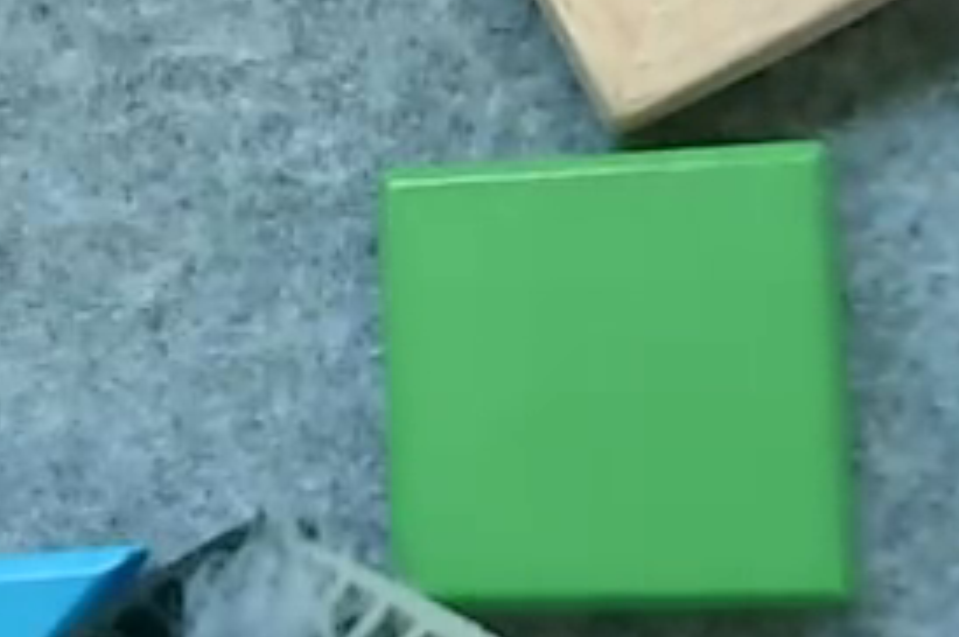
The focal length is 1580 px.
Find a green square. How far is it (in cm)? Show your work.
Position in the image: (617, 351)
Edge pixels: (389, 392), (840, 370)
Size in pixels = sqrt((840 - 389)**2 + (392 - 370)**2) = 452 px
Actual size ~ 3.4 cm
Distance from the camera = focal length * actual size / size in pixels = 1580 * 3.4 / 452 = 11.9 cm
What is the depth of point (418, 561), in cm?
12.2
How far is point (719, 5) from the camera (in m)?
0.125
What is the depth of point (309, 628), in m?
0.120
